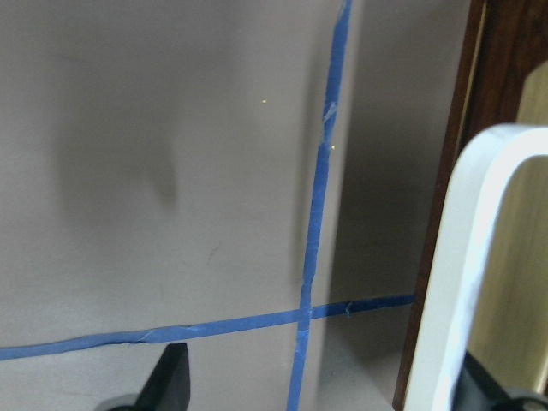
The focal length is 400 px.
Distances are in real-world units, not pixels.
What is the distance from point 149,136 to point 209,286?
0.10 meters

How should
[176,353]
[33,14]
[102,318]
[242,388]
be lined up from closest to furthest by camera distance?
[176,353], [33,14], [102,318], [242,388]

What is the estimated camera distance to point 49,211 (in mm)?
204

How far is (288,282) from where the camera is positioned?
0.28 meters

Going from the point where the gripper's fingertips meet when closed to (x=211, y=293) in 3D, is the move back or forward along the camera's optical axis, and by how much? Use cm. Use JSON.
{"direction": "forward", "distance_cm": 9.3}

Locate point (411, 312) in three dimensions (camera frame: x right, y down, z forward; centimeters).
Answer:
(11.2, 8.7, 33.0)

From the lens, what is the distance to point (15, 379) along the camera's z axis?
0.22 m

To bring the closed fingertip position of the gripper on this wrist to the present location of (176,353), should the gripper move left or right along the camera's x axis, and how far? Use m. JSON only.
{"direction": "left", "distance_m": 0.046}

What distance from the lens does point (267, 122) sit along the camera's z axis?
0.778 feet

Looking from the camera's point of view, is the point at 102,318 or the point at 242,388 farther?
the point at 242,388

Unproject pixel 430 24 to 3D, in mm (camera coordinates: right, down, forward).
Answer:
(102, -121, 263)

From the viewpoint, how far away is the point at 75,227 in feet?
0.69

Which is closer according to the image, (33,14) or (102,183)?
(33,14)

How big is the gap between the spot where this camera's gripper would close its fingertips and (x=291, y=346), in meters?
0.14

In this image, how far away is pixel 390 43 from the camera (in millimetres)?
255

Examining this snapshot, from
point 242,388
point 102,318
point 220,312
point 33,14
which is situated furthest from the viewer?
point 242,388

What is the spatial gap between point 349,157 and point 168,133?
0.392 ft

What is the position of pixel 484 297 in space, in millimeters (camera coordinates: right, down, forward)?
(97, 42, 185)

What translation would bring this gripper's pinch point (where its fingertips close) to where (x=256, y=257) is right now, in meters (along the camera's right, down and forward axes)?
(-0.025, -0.025, 0.099)

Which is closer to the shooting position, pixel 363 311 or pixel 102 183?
pixel 102 183

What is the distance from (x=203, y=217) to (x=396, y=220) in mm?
146

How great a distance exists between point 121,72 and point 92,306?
0.428ft

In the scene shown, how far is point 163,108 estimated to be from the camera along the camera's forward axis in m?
0.21

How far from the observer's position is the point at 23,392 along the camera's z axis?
0.735 ft

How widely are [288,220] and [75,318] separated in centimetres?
13.8

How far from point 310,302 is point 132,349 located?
122 millimetres

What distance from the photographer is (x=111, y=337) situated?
23.6 cm
